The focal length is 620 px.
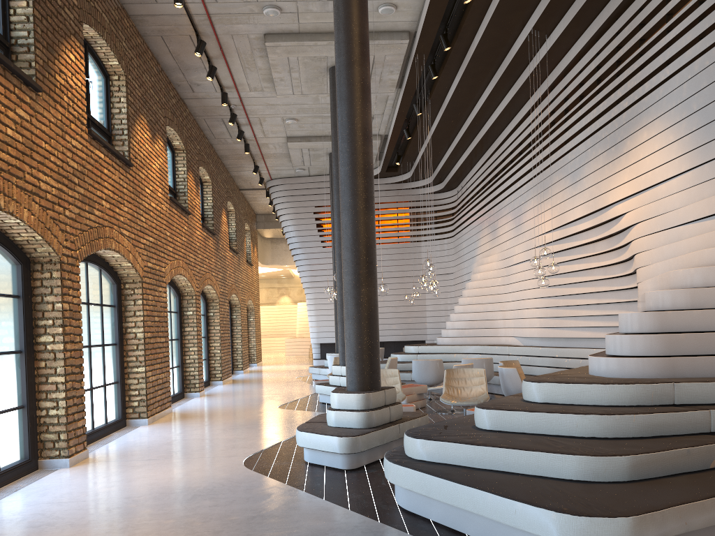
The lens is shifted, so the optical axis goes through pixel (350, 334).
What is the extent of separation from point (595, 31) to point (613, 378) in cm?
563

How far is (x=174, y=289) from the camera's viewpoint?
41.6 ft

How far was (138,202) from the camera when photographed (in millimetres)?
9338

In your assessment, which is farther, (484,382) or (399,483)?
(484,382)

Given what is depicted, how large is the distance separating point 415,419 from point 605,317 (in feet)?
14.3

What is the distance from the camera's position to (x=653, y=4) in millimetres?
6955

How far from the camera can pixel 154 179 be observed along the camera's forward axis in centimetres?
1026

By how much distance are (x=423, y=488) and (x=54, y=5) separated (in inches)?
249

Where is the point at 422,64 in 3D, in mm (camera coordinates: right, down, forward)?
(1258, -4736, 10792)

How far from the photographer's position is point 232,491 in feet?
17.5

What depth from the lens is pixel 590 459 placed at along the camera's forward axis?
12.5ft

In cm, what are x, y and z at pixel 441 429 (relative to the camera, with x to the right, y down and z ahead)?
(73, 76, 492)

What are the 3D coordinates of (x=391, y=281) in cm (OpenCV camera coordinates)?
(127, -164, 1911)

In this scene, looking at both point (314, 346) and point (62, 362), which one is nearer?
point (62, 362)

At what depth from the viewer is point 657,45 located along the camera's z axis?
679cm

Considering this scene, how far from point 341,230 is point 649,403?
3.49 meters

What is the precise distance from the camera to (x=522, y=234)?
11678mm

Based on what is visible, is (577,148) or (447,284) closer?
(577,148)

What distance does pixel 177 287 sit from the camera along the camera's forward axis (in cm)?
1284

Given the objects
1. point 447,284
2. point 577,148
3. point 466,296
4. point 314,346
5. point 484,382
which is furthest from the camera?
point 314,346

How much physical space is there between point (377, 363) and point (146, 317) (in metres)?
4.59

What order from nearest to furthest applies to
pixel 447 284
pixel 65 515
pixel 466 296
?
pixel 65 515 < pixel 466 296 < pixel 447 284

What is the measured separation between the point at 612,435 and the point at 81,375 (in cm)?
555
